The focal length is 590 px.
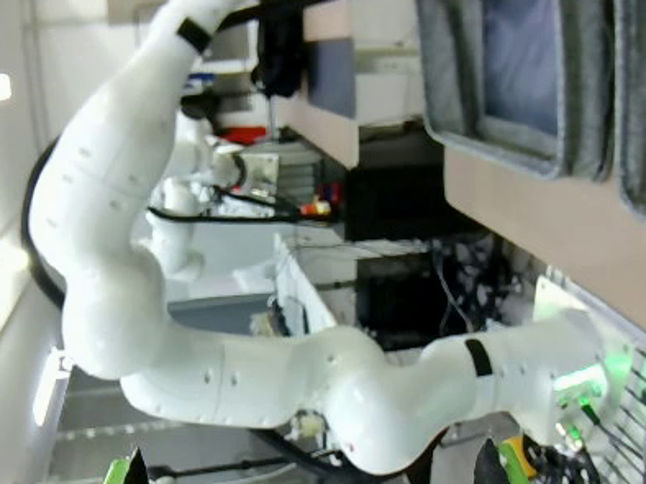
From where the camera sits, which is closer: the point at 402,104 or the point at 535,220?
the point at 535,220

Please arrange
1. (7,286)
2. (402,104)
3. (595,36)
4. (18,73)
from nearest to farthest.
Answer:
(595,36) < (402,104) < (7,286) < (18,73)

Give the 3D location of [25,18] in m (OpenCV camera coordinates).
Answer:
(-2.720, -2.176, 4.938)

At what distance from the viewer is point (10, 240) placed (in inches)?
156.19

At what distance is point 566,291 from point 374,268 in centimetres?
189.7

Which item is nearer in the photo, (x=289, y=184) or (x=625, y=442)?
(x=625, y=442)

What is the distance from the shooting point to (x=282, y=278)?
8.742 feet

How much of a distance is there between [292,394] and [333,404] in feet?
0.163

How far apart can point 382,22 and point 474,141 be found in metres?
2.719

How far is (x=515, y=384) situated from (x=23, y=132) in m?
4.993

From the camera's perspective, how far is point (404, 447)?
0.651m

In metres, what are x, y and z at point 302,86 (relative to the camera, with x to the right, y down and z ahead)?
(-0.069, -0.582, 2.205)

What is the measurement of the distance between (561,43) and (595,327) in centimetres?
44.6

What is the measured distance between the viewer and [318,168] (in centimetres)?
208.2

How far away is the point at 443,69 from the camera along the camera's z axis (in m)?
0.749

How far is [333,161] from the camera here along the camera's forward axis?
6.380 feet

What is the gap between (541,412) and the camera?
77.2 cm

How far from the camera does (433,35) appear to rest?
0.735 meters

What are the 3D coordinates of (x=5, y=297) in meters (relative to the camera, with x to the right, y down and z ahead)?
(-2.134, 0.343, 3.672)

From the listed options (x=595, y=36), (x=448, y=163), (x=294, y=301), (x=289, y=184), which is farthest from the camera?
(x=294, y=301)

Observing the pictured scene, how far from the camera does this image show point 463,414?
0.737 m

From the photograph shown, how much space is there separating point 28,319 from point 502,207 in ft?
13.830

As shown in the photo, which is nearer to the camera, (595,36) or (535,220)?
(595,36)
